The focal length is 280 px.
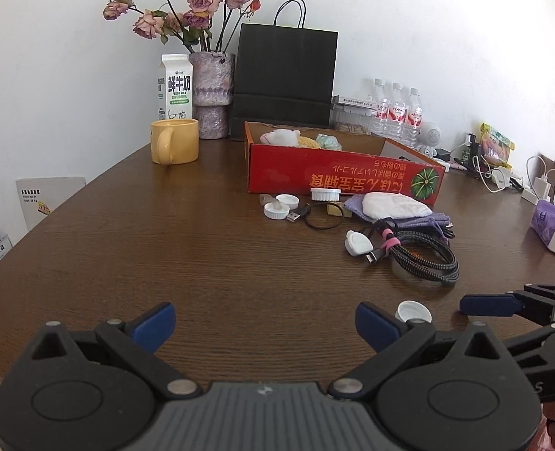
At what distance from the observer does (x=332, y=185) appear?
15.92 inches

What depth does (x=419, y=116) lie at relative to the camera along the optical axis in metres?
0.758

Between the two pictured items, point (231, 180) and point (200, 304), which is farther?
point (231, 180)

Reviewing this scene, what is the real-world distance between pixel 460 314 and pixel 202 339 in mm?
219

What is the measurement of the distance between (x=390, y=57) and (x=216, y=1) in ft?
1.766

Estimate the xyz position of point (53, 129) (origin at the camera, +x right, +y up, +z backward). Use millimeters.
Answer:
(-809, 363, -749)

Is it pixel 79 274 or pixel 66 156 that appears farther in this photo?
pixel 66 156

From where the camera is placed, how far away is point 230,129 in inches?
28.12

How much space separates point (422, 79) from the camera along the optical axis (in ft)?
2.455

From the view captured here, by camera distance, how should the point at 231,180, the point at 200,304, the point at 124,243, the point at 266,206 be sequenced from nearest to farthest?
the point at 200,304
the point at 124,243
the point at 266,206
the point at 231,180

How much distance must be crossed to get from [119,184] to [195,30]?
454 millimetres

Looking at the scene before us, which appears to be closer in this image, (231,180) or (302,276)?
(302,276)

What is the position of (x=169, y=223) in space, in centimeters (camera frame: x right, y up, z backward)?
(-12.1, 0.3, -30.1)

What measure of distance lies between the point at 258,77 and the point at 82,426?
2.453 feet

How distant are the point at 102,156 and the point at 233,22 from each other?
24.05 inches

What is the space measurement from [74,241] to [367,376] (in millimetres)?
304

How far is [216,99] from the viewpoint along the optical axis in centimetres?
66.7

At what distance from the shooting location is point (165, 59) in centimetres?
56.8

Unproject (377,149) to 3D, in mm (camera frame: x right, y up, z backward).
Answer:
(235, 178, -617)

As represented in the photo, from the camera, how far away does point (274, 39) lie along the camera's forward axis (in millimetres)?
614

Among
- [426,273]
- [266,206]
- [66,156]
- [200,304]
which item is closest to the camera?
[200,304]

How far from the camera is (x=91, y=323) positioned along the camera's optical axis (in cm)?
16.3

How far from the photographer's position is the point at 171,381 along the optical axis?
58mm
